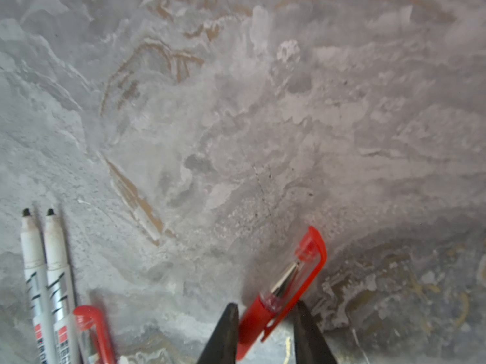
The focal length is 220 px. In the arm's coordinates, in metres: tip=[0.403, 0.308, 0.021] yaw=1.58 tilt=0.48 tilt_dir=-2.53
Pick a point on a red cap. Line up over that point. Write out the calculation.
Red cap: pixel (309, 255)
Spot straight below the gripper: (268, 315)
Offset right in the image ≈ 0.016 m
Offset up in the image ≈ 0.026 m
Image right, in the arm's axes = (cos(yaw), sin(yaw)) = (cos(1.58), sin(1.58)) = (-0.009, 1.000)
Image up, in the arm's axes = (-sin(yaw), cos(yaw)) = (-1.000, -0.009)
Move = offset right × image right + offset up × image up = 0.016 × (-0.009, 1.000) + 0.026 × (-1.000, -0.009) = (-0.026, 0.016) m
New position = tip + move = (0.403, 0.308) + (-0.026, 0.016) = (0.377, 0.324) m
Length of the move = √((-0.026)² + 0.016²) = 0.031 m
Lined up to begin with (within 0.02 m)? 0.031 ≥ 0.02, so no
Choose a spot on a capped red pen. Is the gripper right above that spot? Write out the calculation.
Capped red pen: pixel (271, 310)
Spot straight below the gripper: (268, 315)
Offset right in the image ≈ 0.002 m
Offset up in the image ≈ 0.003 m
Image right, in the arm's axes = (cos(yaw), sin(yaw)) = (cos(1.58), sin(1.58)) = (-0.009, 1.000)
Image up, in the arm's axes = (-sin(yaw), cos(yaw)) = (-1.000, -0.009)
Move = offset right × image right + offset up × image up = 0.002 × (-0.009, 1.000) + 0.003 × (-1.000, -0.009) = (-0.003, 0.002) m
New position = tip + move = (0.403, 0.308) + (-0.003, 0.002) = (0.400, 0.310) m
Length of the move = √((-0.003)² + 0.002²) = 0.004 m
Lined up (within 0.02 m)? 0.004 < 0.02, so yes
